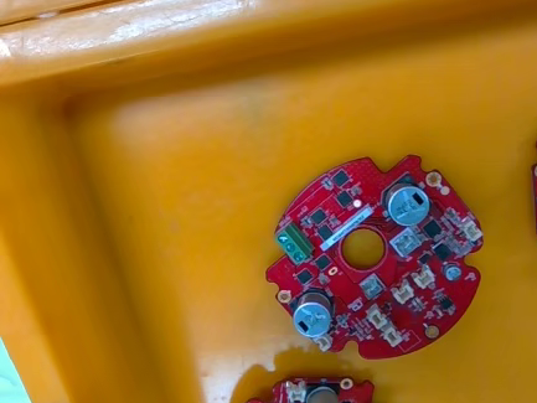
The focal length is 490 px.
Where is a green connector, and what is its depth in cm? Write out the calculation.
Position in the image: (292, 239)
Opposite edges: (284, 229), (306, 259)
Apparent size = √((306 - 284)² + (259 - 229)²) = 37 px
Real size ≈ 1.6 cm
Depth = focal length · real size / apparent size = 490 · 1.6 / 37 = 21.2 cm
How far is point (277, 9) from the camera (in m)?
0.133
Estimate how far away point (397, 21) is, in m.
0.176
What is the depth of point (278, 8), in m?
0.133
